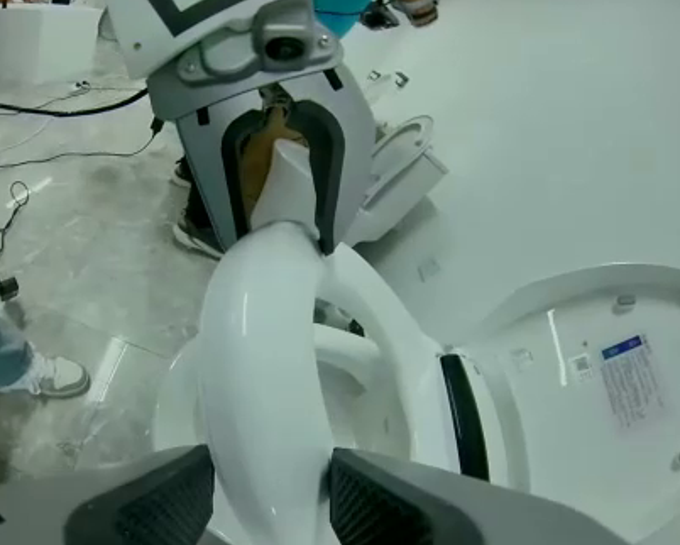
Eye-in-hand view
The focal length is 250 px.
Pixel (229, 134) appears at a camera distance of 13.1cm.
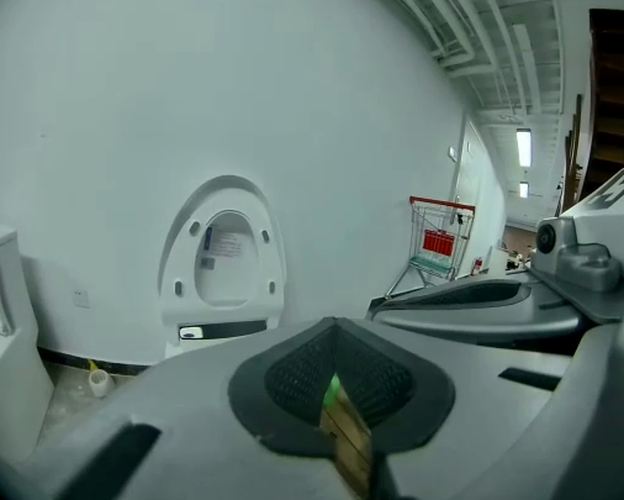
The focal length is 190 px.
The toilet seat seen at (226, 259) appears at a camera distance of 66.0cm.
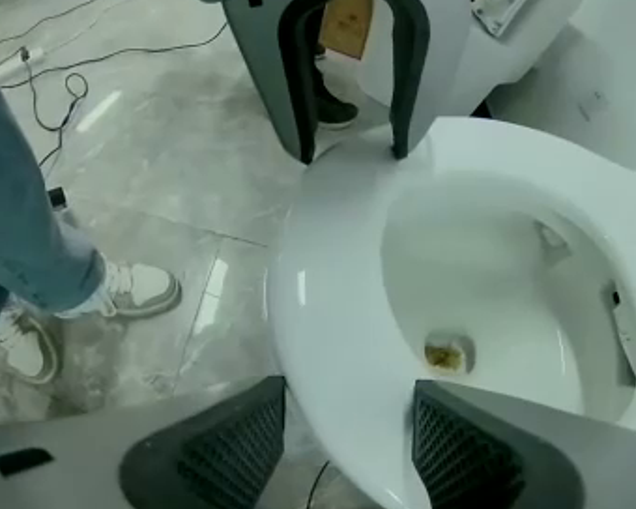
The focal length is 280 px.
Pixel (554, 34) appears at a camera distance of 56.2cm.
